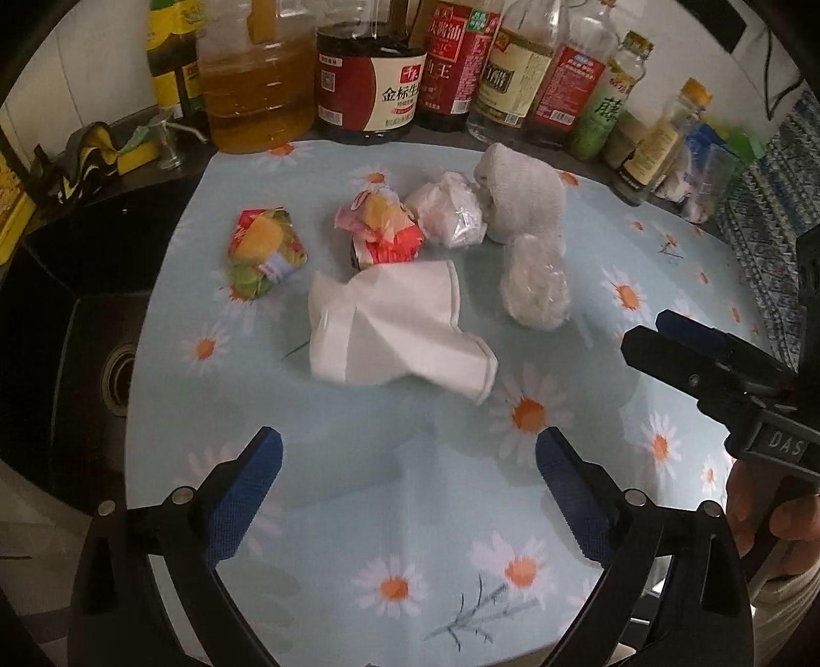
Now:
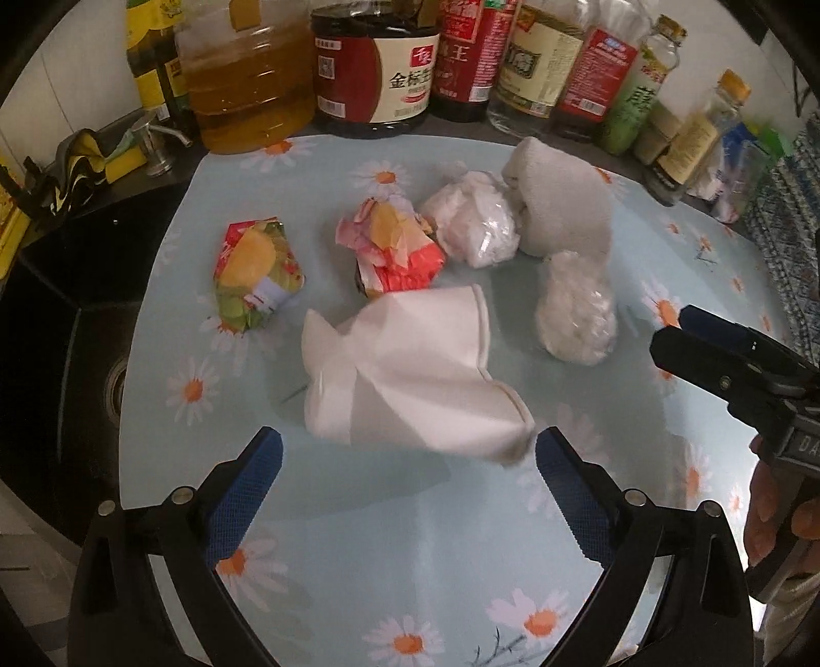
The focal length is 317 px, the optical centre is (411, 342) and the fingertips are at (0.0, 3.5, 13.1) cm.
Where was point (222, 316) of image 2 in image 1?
[235, 286]
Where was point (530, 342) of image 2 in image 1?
[496, 310]
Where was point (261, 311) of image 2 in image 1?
[270, 280]
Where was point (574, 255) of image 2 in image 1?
[533, 238]
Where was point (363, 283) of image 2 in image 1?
[357, 257]
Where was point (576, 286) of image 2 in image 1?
[534, 261]
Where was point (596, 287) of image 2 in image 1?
[551, 262]
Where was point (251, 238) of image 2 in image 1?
[262, 222]
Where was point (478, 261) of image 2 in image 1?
[452, 242]
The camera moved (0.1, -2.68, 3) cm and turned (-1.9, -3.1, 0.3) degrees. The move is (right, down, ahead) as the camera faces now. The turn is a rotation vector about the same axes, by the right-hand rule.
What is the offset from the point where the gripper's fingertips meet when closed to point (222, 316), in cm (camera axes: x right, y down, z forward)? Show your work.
Match in image 1: (235, 286)
Lens distortion: too large to triangulate
Depth by eye: about 14.3 cm
Right of the camera: about -9.8 cm
Down from the camera: about -1.3 cm
Offset = (right, down, depth) - fingertips = (-9.8, -1.3, 14.3) - (0.0, 3.5, 13.1) = (-9.8, -4.8, 1.2) cm
Between the fingers? no
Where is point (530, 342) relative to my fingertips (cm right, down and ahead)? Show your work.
Match in image 1: (496, 310)
Lens distortion: small
Corrected for the turn = (496, 310) rotated by (1.9, 3.1, -0.3) degrees = (515, 298)
Parallax in y = 298 - 342 = -44 px
Pixels from centre = 298 - 342 = -44 px
Depth = (focal length * move down - pixels from centre * move ahead) / parallax = (317 * (-2.68) - (-44) * 3) / (-44) = (-849.56 - (-132)) / (-44) = -717.56 / (-44) = 16.3 cm
Right of the camera: about 6.4 cm
Down from the camera: about 0.0 cm
Offset = (right, down, depth) - fingertips = (6.4, 0.0, 16.3) - (0.0, 3.5, 13.1) = (6.4, -3.5, 3.2) cm
Between the fingers? no
